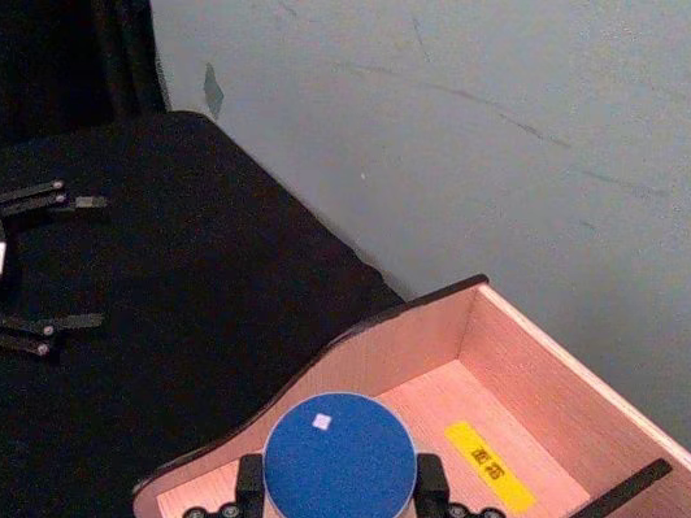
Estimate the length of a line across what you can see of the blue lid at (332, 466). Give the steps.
True size ≈ 4.5 cm
Edges: (264, 466), (416, 466)
Size in pixels = 416 - 264 = 152 px
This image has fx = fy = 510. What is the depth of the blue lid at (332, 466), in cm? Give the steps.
Depth = focal length * true size / size in pixels = 510 * 4.5 / 152 = 15.1 cm
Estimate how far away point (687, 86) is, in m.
0.209
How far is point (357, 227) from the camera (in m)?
0.489
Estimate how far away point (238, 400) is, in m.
0.372
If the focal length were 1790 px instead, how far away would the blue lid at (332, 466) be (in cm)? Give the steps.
Depth = focal length * true size / size in pixels = 1790 * 4.5 / 152 = 53.0 cm
